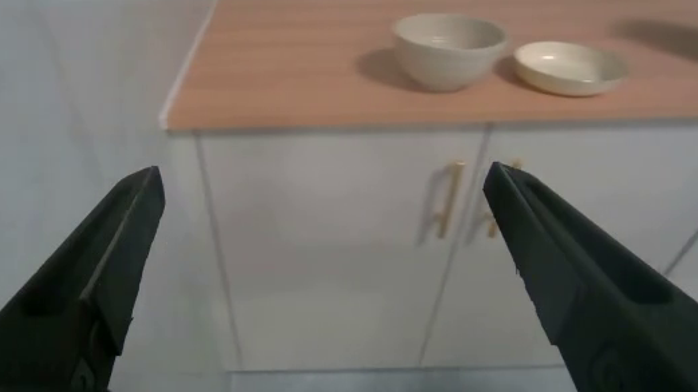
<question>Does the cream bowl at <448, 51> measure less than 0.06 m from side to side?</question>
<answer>nope</answer>
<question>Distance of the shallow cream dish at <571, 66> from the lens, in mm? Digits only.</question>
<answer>625</answer>
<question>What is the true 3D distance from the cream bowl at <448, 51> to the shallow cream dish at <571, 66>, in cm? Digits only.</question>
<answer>25.0</answer>
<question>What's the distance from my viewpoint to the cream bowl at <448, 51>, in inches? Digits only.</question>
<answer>20.0</answer>
